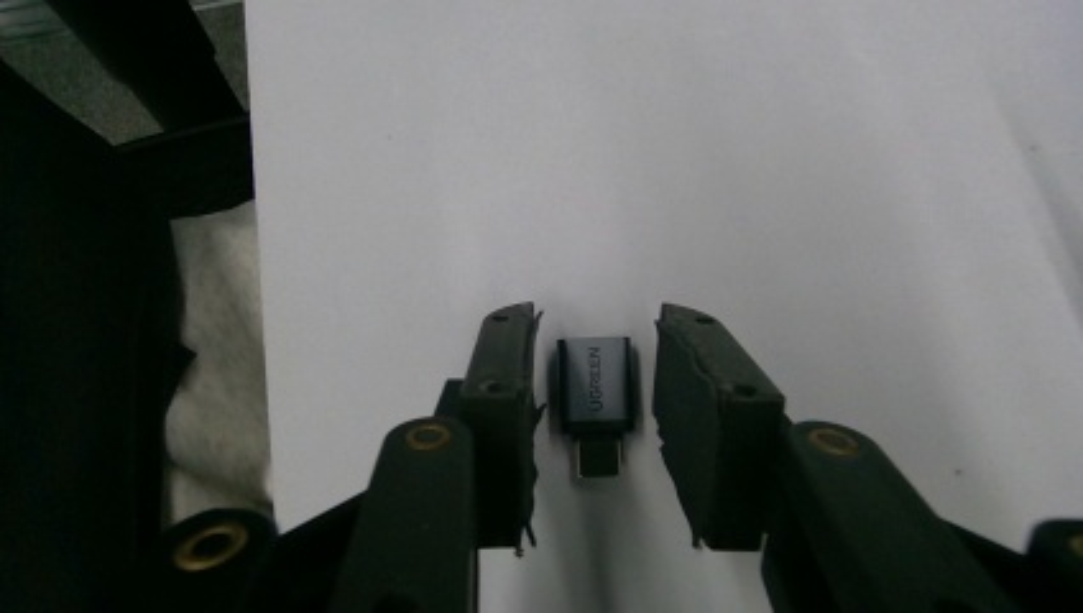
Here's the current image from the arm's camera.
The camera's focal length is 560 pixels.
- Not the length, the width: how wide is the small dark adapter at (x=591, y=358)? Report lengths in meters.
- 0.013 meters
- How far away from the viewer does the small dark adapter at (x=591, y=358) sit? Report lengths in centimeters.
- 10.6 centimeters
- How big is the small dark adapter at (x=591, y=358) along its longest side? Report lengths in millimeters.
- 26 millimeters
